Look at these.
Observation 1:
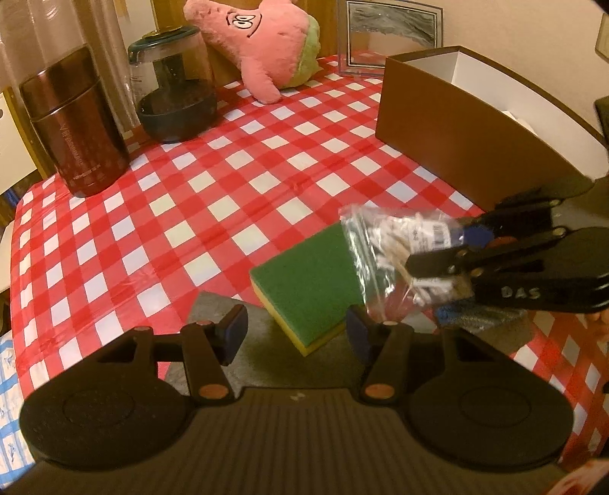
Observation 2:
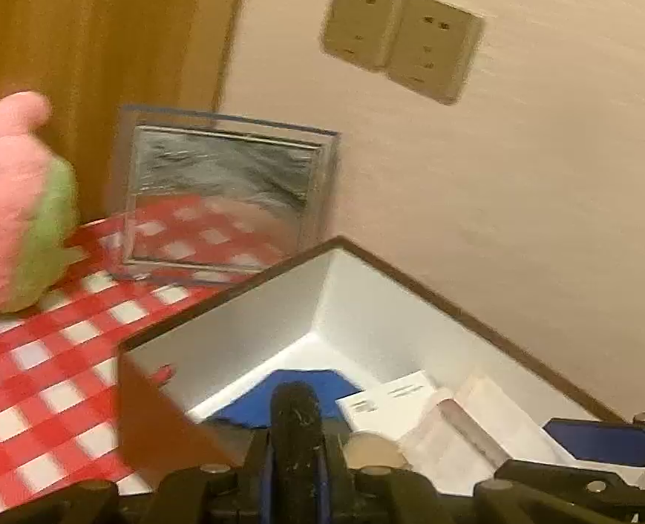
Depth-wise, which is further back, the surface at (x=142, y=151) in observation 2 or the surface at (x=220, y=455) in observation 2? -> the surface at (x=142, y=151) in observation 2
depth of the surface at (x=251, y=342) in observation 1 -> Its depth is about 8.0 inches.
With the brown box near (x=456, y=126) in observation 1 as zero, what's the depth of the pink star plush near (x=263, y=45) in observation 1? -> 4.1 inches more distance.
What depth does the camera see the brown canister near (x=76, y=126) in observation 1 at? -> The depth is 9.7 inches.
